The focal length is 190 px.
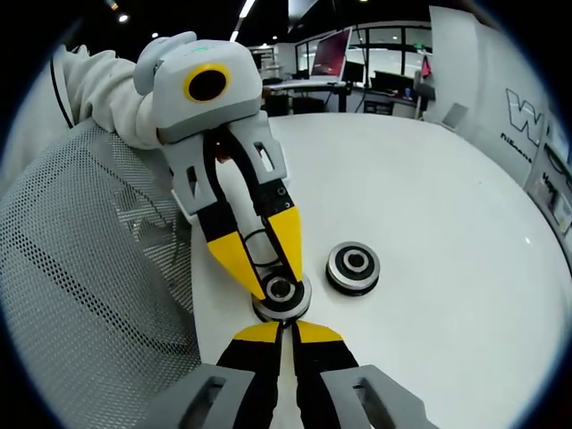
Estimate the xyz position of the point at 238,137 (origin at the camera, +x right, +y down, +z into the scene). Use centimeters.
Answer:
(-3.6, -6.2, 11.9)

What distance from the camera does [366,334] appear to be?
11.3 centimetres

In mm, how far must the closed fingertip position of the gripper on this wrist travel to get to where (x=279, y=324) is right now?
25

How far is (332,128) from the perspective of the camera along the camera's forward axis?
0.39 metres

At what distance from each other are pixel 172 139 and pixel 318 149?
0.25 m

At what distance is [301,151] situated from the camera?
300 millimetres

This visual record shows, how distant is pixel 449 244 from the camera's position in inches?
6.12

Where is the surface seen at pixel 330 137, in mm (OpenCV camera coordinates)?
(83, -178, 344)

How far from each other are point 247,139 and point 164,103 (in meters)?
0.06

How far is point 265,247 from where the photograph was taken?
17.2cm

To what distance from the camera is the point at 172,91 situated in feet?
0.24

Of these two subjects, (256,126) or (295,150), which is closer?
(256,126)

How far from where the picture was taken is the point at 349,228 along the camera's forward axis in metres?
0.18

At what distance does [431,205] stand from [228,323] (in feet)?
0.87

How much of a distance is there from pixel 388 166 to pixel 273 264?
236mm

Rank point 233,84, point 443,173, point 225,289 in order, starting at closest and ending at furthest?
point 233,84 < point 225,289 < point 443,173

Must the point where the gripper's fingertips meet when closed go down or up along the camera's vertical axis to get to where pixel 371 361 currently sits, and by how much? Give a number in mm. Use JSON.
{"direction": "down", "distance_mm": 33}

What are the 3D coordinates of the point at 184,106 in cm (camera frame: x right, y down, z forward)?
(-6.2, -7.1, 8.3)

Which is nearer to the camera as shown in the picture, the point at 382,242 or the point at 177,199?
the point at 177,199

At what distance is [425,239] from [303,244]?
0.439ft

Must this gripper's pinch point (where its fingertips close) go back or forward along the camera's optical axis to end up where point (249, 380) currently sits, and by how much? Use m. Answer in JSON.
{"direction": "back", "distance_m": 0.078}

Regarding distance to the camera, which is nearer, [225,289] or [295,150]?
[225,289]

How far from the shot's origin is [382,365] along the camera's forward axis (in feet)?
0.31

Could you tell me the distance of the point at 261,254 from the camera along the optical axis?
6.58 inches

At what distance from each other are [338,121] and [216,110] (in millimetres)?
417

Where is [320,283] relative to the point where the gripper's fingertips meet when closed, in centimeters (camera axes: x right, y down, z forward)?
(2.1, -1.6, 1.9)

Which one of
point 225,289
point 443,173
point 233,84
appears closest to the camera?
point 233,84
